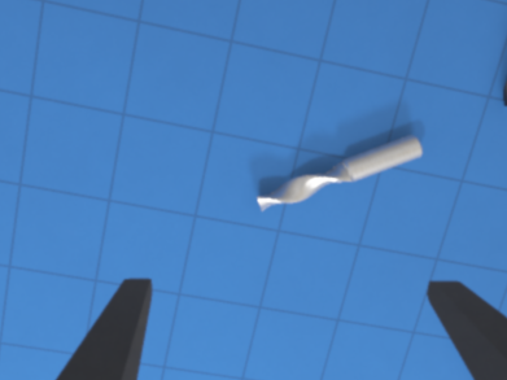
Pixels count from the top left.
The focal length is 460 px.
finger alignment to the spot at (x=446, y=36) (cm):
9.5 right; 4.2 up
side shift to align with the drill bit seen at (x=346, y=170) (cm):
4.7 right
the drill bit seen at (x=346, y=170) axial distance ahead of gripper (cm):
12.4
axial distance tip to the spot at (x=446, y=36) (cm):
14.5
